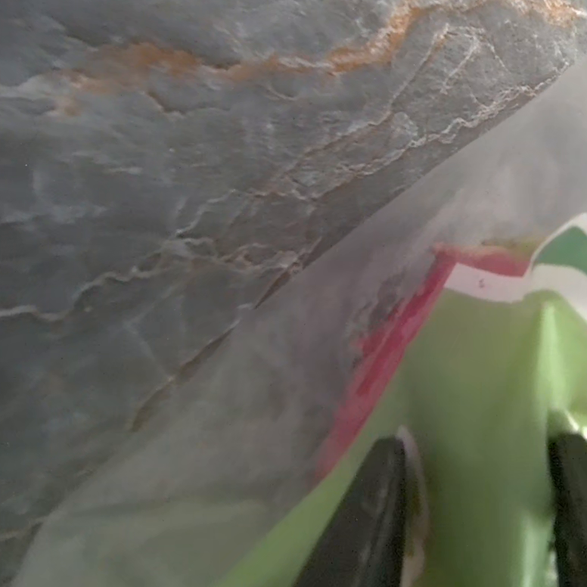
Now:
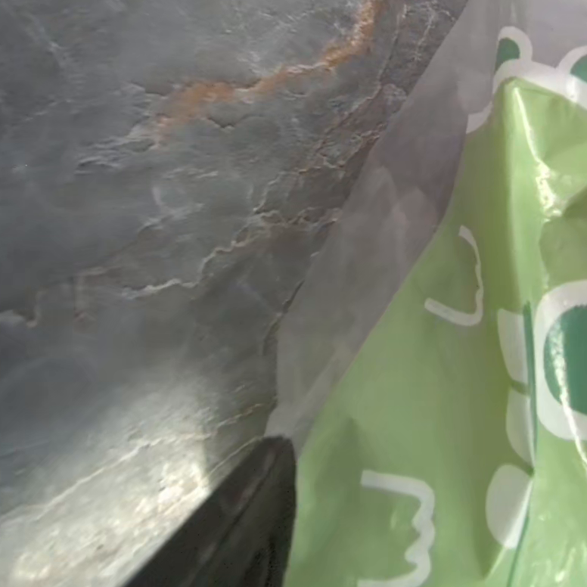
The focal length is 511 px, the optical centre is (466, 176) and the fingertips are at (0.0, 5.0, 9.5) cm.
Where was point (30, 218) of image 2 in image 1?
out of view
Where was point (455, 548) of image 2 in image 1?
out of view
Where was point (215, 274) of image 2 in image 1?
[93, 309]
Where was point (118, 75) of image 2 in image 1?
out of view
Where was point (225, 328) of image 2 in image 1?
[87, 386]
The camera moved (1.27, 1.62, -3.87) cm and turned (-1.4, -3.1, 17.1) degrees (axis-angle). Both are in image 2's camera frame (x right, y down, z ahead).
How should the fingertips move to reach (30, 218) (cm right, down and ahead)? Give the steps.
Same point in image 1: out of view, so can't triangulate
Depth ≈ 11.9 cm
Right of the camera = (x − centre x) × depth ÷ focal length = (30 − 466) × 11.9 ÷ 511 = -10.2 cm
Down from the camera = (y − centre y) × depth ÷ focal length = (218 − 176) × 11.9 ÷ 511 = 1.0 cm
Offset = (right, down, depth) − fingertips = (-10.2, 1.0, 11.9) − (0.0, 5.0, 9.5) = (-10.2, -4.0, 2.4) cm
Would the fingertips close on that exact spot? no
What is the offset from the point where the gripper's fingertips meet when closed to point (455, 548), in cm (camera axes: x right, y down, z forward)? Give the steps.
Same point in image 1: out of view, so can't triangulate
Depth ≈ 10.6 cm
Right of the camera ≈ -0.2 cm
Down from the camera ≈ 7.2 cm
Offset = (right, down, depth) − fingertips = (-0.2, 7.2, 10.6) − (0.0, 5.0, 9.5) = (-0.2, 2.2, 1.1) cm
Would the fingertips close on that exact spot? no
